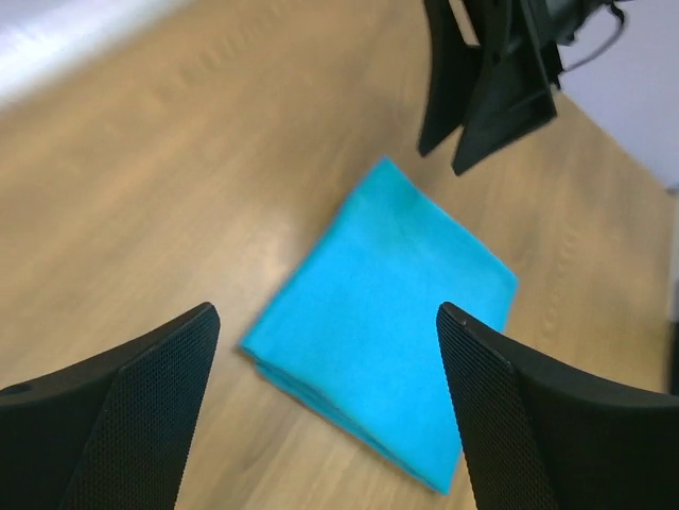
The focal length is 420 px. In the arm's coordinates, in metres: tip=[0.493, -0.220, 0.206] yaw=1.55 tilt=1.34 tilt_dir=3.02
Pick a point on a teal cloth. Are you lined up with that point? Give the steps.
Teal cloth: at (345, 340)
Where the gripper would land if lowered straight down: (239, 381)
Offset right in the picture ≈ 0.077 m
Offset up in the picture ≈ 0.034 m
Picture right, in the arm's axes = (cos(yaw), sin(yaw)) = (cos(1.55), sin(1.55)) = (0.021, 1.000)
Picture up, in the arm's axes = (-sin(yaw), cos(yaw)) = (-1.000, 0.021)
Move = offset right × picture right + offset up × picture up = 0.077 × (0.021, 1.000) + 0.034 × (-1.000, 0.021) = (-0.032, 0.078) m
Target = tip + move = (0.493, -0.220) + (-0.032, 0.078) = (0.461, -0.142) m
Length of the move = √((-0.032)² + 0.078²) = 0.084 m
Lined up (within 0.02 m)? 0.084 ≥ 0.02, so no
